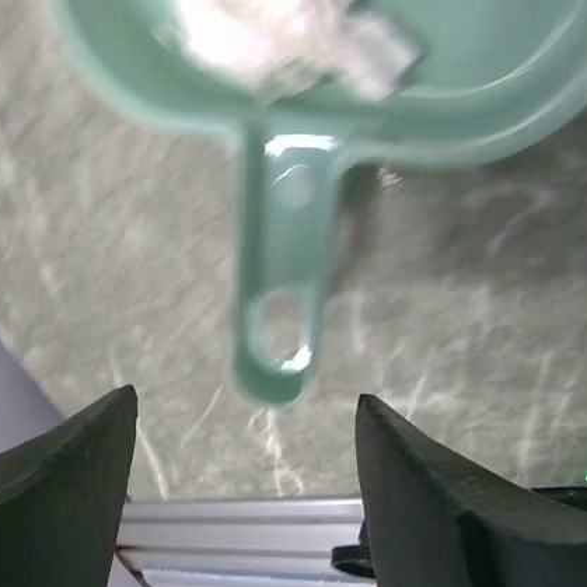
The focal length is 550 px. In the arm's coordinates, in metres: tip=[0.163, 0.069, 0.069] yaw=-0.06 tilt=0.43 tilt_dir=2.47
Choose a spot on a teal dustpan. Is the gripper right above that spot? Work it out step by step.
Teal dustpan: at (512, 69)
Spot straight below the gripper: (316, 291)
Gap right in the picture: about 0.047 m
Gap up in the picture: about 0.077 m
Picture right, in the arm's axes = (cos(yaw), sin(yaw)) = (cos(-0.06), sin(-0.06)) = (0.998, -0.060)
Picture up, in the arm's axes = (-sin(yaw), cos(yaw)) = (0.060, 0.998)
Move = gap right * picture right + gap up * picture up = 0.047 * (0.998, -0.060) + 0.077 * (0.060, 0.998) = (0.052, 0.074) m
New position = tip + move = (0.163, 0.069) + (0.052, 0.074) = (0.215, 0.143) m
Distance to move = sqrt(0.052^2 + 0.074^2) = 0.090 m
Lined up (within 0.02 m)? 0.090 >= 0.02, so no
